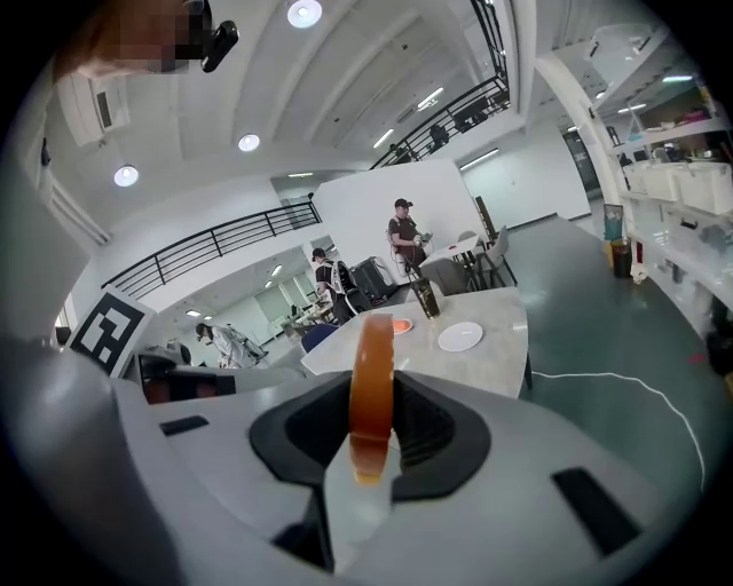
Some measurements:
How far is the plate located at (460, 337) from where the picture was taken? Depth: 0.53 meters.
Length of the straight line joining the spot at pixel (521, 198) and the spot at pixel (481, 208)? About 1.23 meters, straight-line.
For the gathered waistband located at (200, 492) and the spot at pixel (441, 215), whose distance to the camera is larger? I can't see the gathered waistband here.
